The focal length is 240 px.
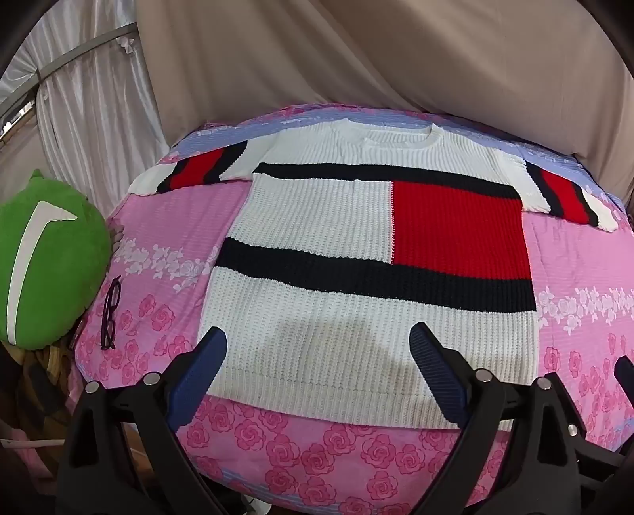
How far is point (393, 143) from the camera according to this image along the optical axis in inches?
16.90

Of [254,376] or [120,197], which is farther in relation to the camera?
[120,197]

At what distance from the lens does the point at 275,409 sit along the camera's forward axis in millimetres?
203

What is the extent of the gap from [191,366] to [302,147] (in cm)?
45.4

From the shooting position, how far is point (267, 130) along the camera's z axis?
538mm

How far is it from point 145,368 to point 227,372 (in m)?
0.127

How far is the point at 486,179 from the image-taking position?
347 mm

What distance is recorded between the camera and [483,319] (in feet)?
0.728

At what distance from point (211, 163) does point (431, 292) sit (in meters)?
0.493

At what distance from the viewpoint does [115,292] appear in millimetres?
315

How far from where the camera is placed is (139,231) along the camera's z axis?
1.290ft

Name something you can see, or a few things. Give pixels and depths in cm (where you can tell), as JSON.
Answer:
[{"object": "white knit sweater", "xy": [317, 221], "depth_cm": 32.4}, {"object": "green plush pillow", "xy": [43, 258]}, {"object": "pink floral bed cover", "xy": [166, 253], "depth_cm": 34.7}]

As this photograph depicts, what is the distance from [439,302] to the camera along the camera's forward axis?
24.3 cm

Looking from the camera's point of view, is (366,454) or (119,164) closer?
(366,454)

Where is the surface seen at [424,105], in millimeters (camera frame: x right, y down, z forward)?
(292, -415, 520)

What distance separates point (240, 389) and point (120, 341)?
219mm

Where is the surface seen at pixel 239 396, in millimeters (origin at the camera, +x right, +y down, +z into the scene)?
(-78, 141, 213)

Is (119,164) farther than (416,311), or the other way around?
(119,164)
